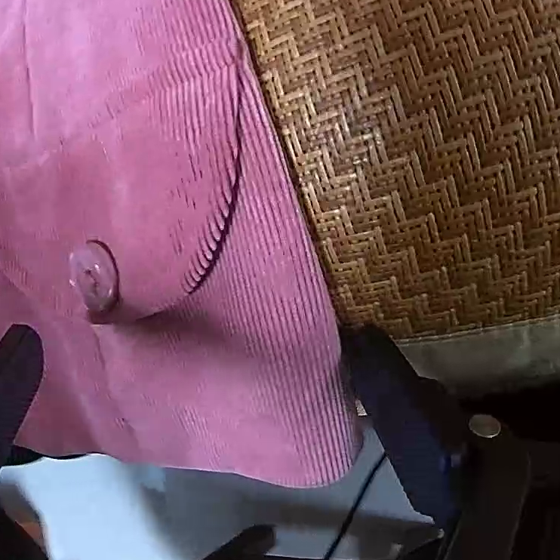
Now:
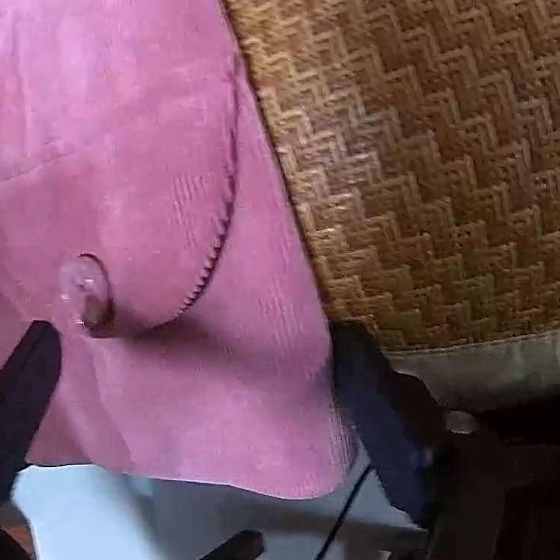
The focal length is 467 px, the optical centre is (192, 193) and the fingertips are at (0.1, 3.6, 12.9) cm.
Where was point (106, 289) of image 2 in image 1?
[112, 275]
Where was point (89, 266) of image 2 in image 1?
[96, 252]
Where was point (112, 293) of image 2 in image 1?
[118, 278]
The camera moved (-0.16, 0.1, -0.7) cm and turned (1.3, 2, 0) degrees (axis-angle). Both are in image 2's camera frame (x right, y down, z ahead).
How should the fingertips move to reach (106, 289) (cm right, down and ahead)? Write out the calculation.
In image 1: (112, 275)
Lens distortion: small
With the camera's turn undone = (112, 275) rotated by (-1.3, -2, 0) degrees = (95, 287)
Parallax in x = 95 − 106 = -11 px
Pixels from centre = 95 − 192 = -97 px
Depth = (focal length × move right − pixels from centre × move ahead) ÷ parallax = (467 × (-0.16) − (-97) × (-0.7)) ÷ (-11) = (-74.72 − 67.9) ÷ (-11) = -142.62 ÷ (-11) = 13.0 cm
Right of the camera = (x − centre x) × depth ÷ focal length = (106 − 192) × 13.0 ÷ 467 = -2.4 cm
Down from the camera = (y − centre y) × depth ÷ focal length = (289 − 193) × 13.0 ÷ 467 = 2.7 cm
Offset = (right, down, depth) − fingertips = (-2.4, 2.7, 13.0) − (0.1, 3.6, 12.9) = (-2.5, -0.9, 0.1) cm
Would closing now pinch that exact spot? maybe
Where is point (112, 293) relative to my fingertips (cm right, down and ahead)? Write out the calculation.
In image 1: (118, 278)
Lens distortion: small
With the camera's turn undone = (118, 278) rotated by (-1.3, -2, 0) degrees = (101, 290)
Parallax in x = 101 − 112 = -11 px
Pixels from centre = 101 − 192 = -91 px
Depth = (focal length × move right − pixels from centre × move ahead) ÷ parallax = (467 × (-0.16) − (-91) × (-0.7)) ÷ (-11) = (-74.72 − 63.7) ÷ (-11) = -138.42 ÷ (-11) = 12.6 cm
Right of the camera = (x − centre x) × depth ÷ focal length = (112 − 192) × 12.6 ÷ 467 = -2.2 cm
Down from the camera = (y − centre y) × depth ÷ focal length = (293 − 193) × 12.6 ÷ 467 = 2.7 cm
Offset = (right, down, depth) − fingertips = (-2.2, 2.7, 12.6) − (0.1, 3.6, 12.9) = (-2.3, -0.9, -0.3) cm
Would closing now pinch that exact spot? maybe
